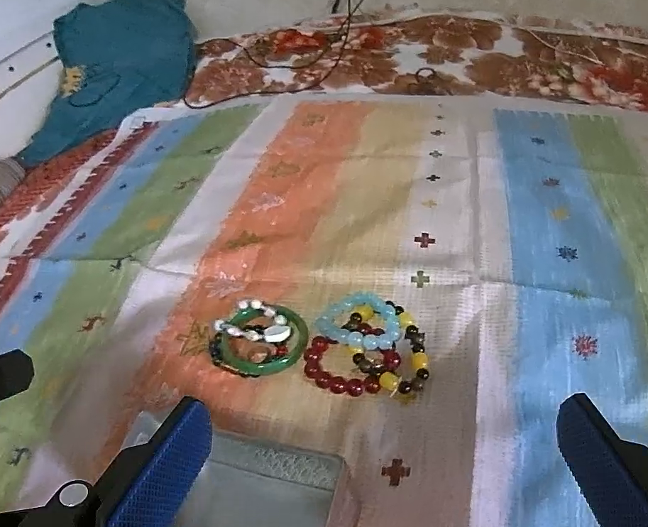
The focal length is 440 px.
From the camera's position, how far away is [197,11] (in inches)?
39.71

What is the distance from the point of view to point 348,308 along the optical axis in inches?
14.61

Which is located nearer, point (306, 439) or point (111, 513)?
point (111, 513)

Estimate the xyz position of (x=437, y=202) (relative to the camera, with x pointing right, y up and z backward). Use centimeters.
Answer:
(12.1, 6.7, -45.6)

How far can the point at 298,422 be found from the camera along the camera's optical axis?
305 mm

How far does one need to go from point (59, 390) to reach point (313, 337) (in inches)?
10.07

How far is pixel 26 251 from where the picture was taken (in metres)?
0.560

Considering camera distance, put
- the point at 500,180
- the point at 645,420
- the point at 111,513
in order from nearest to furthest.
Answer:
the point at 111,513
the point at 645,420
the point at 500,180

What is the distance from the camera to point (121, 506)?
6.9cm

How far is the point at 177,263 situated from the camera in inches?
17.97

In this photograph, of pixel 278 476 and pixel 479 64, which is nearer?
pixel 278 476

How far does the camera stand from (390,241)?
422mm

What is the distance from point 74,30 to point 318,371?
3.929 feet

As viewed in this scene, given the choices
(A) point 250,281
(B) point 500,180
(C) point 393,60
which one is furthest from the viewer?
(C) point 393,60

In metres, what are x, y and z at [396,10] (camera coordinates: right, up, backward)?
(0.144, 0.581, -0.871)

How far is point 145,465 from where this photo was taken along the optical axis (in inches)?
3.23

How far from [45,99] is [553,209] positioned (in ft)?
3.975

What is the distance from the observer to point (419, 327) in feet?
1.130

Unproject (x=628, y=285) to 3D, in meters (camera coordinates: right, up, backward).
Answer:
(0.276, -0.017, -0.328)

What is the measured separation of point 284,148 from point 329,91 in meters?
0.216

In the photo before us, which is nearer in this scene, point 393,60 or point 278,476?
point 278,476

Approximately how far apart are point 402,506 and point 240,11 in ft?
3.686
